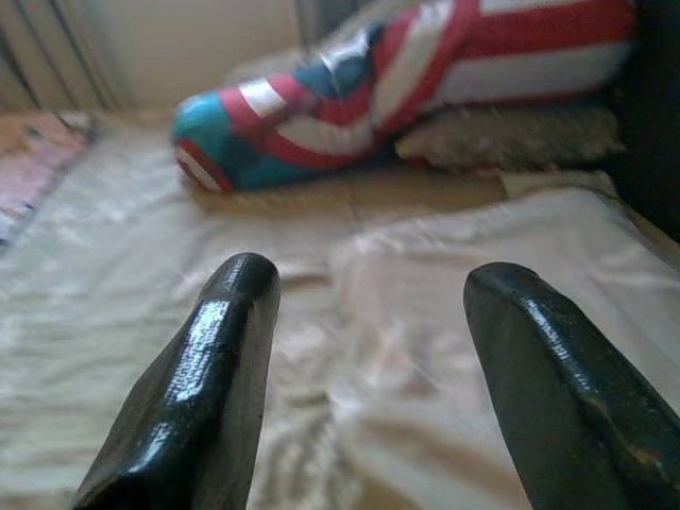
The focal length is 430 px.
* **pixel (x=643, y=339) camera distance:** 15 in
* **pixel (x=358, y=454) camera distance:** 13 in
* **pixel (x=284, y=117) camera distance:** 32 in
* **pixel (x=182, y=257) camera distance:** 28 in
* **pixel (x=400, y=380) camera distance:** 15 in
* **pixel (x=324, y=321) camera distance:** 23 in
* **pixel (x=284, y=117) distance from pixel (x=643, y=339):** 26 in
